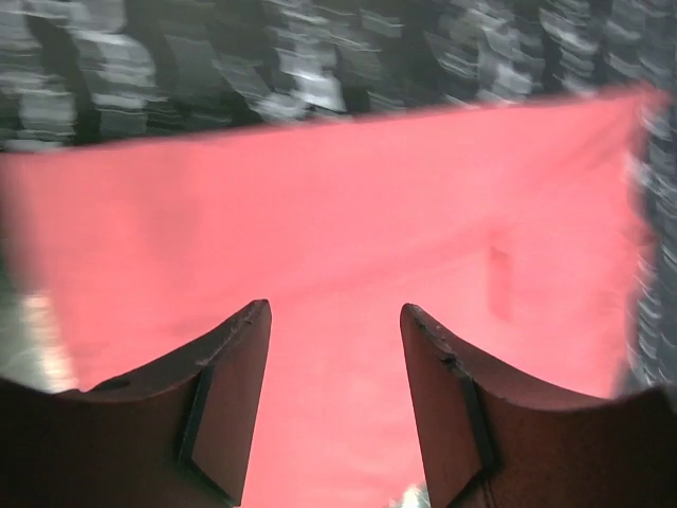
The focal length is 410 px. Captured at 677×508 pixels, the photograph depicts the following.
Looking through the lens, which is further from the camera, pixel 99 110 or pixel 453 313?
pixel 453 313

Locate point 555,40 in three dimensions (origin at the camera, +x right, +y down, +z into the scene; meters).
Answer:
(0.227, -0.228, 0.428)

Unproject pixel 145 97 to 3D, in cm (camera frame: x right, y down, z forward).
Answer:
(-12.7, -10.4, 26.6)

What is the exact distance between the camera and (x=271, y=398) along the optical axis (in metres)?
0.330

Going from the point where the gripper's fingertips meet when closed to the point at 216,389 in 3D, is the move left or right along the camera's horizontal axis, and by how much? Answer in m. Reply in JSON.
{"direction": "left", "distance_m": 0.024}

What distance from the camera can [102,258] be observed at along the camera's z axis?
0.265 m

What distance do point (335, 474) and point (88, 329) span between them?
0.786 feet

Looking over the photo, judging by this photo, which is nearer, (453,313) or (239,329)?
(239,329)

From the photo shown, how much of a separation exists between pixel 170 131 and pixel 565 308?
17.97 inches

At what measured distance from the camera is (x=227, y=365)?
96 millimetres

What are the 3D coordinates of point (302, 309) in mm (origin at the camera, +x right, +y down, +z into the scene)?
(-31, 42, 333)

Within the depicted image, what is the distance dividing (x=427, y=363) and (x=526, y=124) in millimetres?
391

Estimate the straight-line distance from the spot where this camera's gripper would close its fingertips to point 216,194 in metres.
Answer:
0.179

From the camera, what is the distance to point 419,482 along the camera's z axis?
0.415 m

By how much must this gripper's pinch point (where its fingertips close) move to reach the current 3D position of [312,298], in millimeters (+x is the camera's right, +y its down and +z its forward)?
(-20, 14, 186)

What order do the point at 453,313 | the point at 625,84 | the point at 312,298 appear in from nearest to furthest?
the point at 312,298
the point at 453,313
the point at 625,84

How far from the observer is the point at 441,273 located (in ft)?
1.288

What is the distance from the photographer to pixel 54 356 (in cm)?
26.0

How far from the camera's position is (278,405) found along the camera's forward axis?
0.334 meters

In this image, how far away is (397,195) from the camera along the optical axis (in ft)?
1.181

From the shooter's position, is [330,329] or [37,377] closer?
[37,377]

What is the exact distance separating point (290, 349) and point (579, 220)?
365 mm

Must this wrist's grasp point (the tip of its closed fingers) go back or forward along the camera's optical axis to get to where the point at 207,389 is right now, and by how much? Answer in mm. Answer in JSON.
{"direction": "back", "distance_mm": 67}

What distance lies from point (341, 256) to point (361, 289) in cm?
3.5

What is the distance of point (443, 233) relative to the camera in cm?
38.7

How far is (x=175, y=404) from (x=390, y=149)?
12.45 inches

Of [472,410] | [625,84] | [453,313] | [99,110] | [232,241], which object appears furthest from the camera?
[625,84]
